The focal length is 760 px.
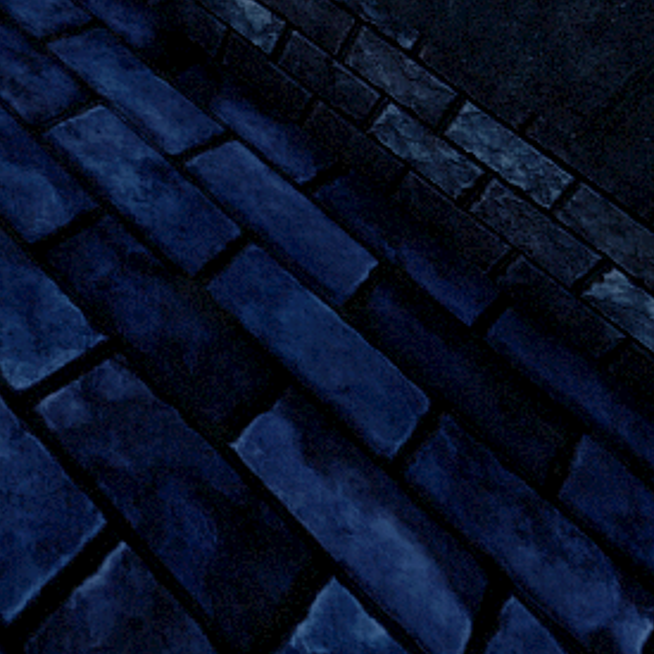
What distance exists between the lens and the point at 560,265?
7.69ft

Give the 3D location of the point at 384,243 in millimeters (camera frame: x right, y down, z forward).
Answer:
(159, -261, 2367)

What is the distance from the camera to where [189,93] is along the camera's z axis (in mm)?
2348

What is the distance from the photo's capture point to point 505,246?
2.40 meters

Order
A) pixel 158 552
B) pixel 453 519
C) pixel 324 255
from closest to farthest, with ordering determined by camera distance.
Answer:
pixel 158 552
pixel 453 519
pixel 324 255

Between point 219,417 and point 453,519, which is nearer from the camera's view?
point 219,417

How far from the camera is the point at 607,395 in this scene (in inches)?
93.8

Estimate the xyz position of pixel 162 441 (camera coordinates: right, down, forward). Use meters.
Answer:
(-0.36, 0.24, 1.69)

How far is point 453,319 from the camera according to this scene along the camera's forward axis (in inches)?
92.1

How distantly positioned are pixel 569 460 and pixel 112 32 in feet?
6.06

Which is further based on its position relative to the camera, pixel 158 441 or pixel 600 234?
pixel 600 234

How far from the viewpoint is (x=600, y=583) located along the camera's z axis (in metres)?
2.02

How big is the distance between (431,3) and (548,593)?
145 centimetres

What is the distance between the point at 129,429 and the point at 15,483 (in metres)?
0.27

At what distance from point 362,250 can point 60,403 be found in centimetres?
104

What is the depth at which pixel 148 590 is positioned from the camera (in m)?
1.52

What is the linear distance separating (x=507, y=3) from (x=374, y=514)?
130 cm

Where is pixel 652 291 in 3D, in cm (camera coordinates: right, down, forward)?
(83, -12, 226)

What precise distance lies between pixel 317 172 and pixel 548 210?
0.67 meters

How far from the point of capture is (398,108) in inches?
91.0

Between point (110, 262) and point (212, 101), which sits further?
point (212, 101)

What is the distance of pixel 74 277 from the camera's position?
180cm

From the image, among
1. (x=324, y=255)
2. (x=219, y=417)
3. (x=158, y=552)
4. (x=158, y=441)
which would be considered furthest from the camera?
(x=324, y=255)
